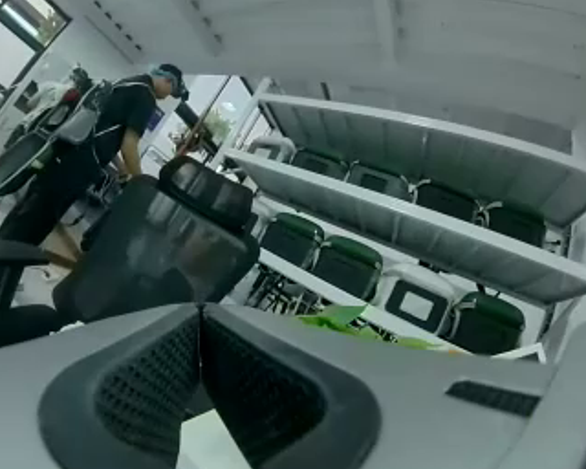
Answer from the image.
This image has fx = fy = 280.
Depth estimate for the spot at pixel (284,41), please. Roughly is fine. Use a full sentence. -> The camera is separated from the spot at pixel (284,41) by 94 in.
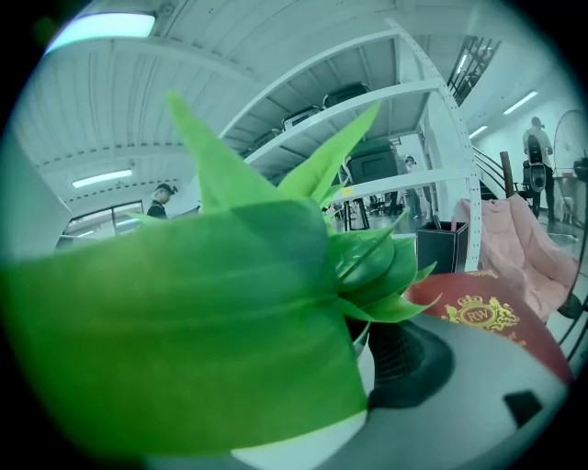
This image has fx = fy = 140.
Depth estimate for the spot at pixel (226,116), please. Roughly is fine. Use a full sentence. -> The camera is separated from the spot at pixel (226,116) by 70 in.
